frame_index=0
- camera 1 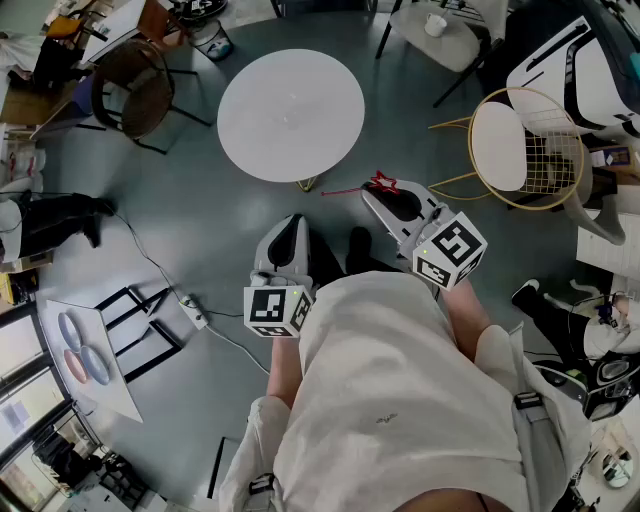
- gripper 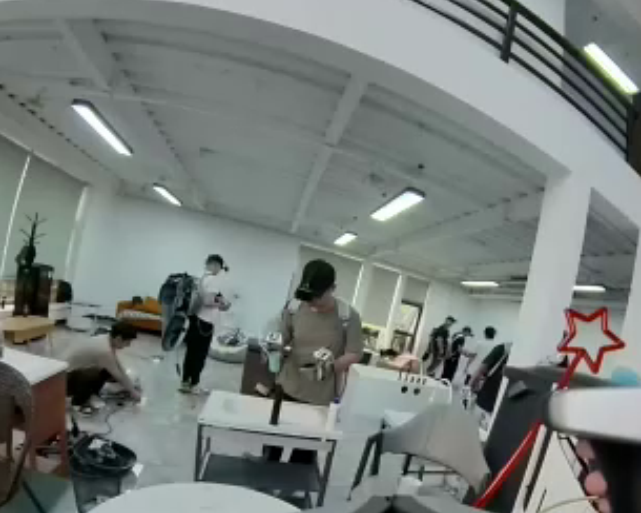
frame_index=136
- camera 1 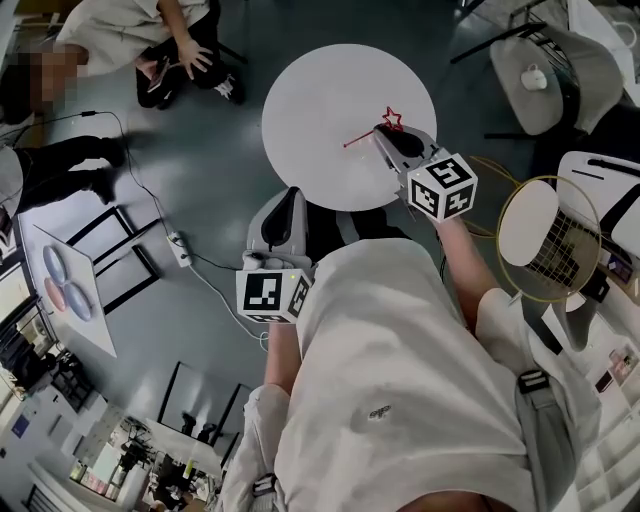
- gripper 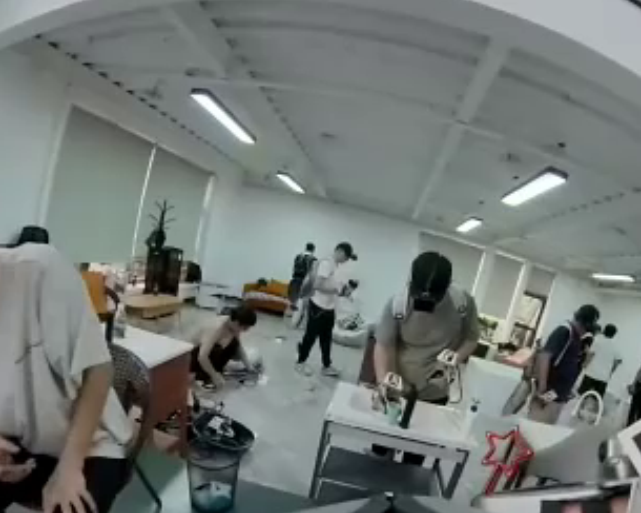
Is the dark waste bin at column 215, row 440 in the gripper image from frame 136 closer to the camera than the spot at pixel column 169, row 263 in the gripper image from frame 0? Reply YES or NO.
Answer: YES
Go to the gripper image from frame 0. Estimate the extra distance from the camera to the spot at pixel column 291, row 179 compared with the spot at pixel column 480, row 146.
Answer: 2.04 m
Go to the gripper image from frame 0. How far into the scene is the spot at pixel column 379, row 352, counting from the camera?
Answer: 4.68 m
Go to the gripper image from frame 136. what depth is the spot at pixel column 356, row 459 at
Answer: 1.46 m
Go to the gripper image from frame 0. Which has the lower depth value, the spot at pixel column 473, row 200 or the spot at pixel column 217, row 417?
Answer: the spot at pixel column 217, row 417
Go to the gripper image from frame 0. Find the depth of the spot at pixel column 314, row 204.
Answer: 5.14 m
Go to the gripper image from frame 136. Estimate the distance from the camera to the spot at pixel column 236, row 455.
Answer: 1.90 m
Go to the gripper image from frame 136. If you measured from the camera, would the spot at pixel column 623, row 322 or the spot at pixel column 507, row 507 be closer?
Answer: the spot at pixel column 507, row 507
